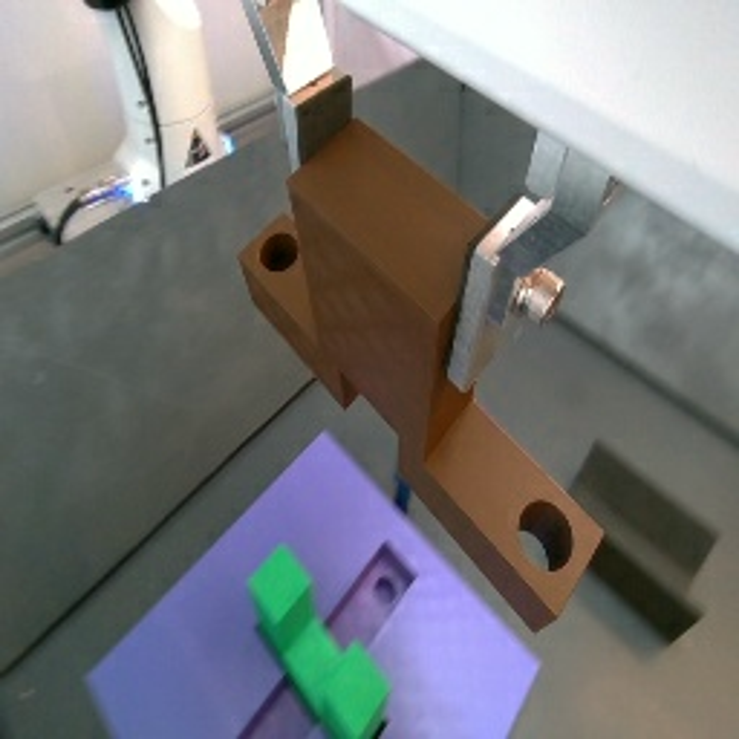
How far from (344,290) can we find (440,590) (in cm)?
25.6

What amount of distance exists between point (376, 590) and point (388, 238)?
0.294 m

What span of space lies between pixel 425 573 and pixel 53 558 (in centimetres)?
31.1

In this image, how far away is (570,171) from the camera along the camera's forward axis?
9.4cm

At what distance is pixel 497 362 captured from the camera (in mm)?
565

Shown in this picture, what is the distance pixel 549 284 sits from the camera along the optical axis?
0.373 feet

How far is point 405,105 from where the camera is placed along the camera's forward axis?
2.052ft

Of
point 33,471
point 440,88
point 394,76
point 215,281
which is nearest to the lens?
point 33,471

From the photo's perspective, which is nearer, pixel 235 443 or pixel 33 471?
pixel 33 471

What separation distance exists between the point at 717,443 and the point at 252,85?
84.2cm

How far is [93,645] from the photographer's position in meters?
0.374

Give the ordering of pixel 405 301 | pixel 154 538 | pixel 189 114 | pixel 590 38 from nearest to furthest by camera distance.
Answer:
1. pixel 590 38
2. pixel 405 301
3. pixel 154 538
4. pixel 189 114

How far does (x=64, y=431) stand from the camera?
38.0cm

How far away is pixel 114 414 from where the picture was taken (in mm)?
403

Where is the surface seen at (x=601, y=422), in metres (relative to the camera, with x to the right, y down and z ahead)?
(0.280, 0.044, 0.522)

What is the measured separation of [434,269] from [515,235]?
0.028m

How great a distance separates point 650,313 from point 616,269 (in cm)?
5.8

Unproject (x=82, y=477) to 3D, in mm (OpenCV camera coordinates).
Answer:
(-242, 68, 389)

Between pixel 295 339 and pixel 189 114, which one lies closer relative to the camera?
pixel 295 339

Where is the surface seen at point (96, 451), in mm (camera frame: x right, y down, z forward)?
(-233, 52, 395)

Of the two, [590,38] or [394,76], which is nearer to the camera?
[590,38]

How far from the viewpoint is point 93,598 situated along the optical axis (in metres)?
0.394

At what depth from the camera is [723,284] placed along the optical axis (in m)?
0.524
